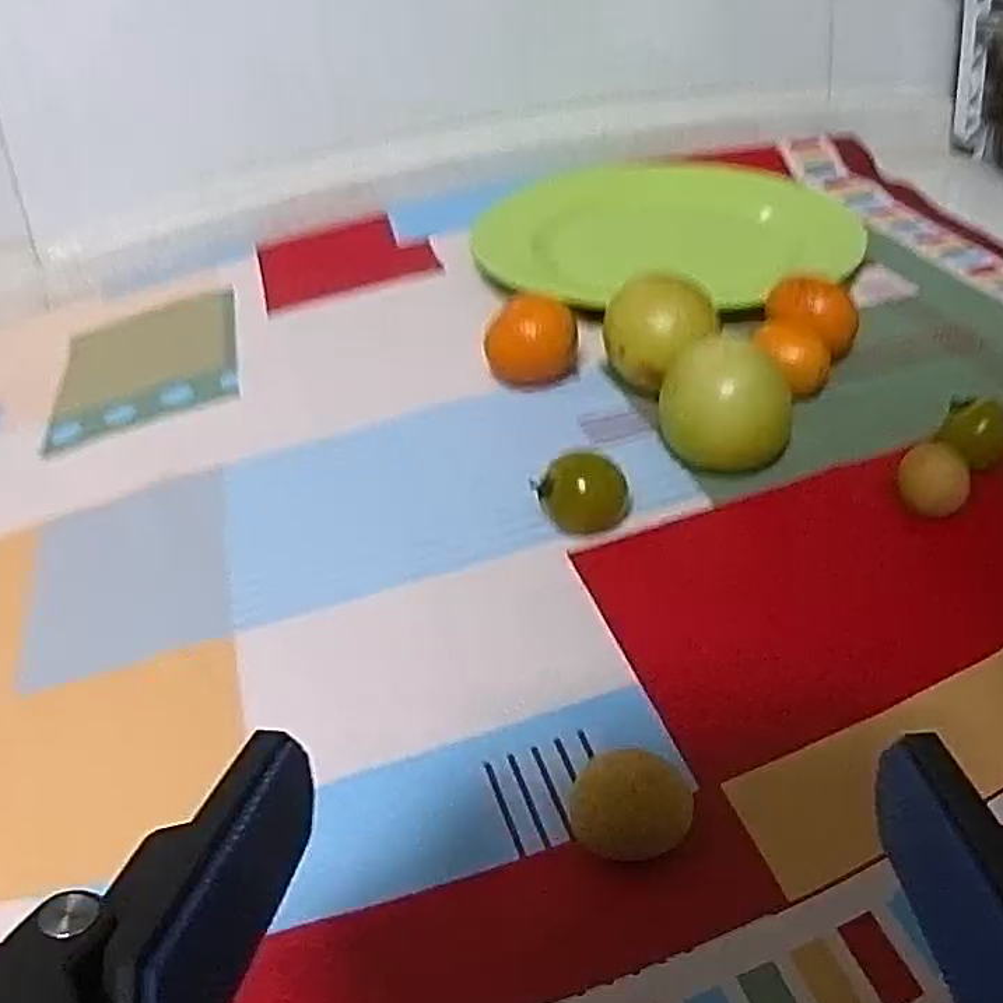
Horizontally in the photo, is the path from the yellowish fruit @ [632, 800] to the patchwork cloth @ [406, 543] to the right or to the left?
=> Left
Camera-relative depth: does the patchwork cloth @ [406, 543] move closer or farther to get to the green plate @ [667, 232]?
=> Farther
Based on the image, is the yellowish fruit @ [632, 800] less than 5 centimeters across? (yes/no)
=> Yes
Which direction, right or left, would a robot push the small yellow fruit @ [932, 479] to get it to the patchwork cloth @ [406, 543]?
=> Left
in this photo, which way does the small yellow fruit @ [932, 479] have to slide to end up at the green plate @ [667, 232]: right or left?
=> Left
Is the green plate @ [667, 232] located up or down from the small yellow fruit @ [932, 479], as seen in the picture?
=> Up
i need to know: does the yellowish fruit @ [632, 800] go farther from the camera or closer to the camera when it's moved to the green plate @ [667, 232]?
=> Farther
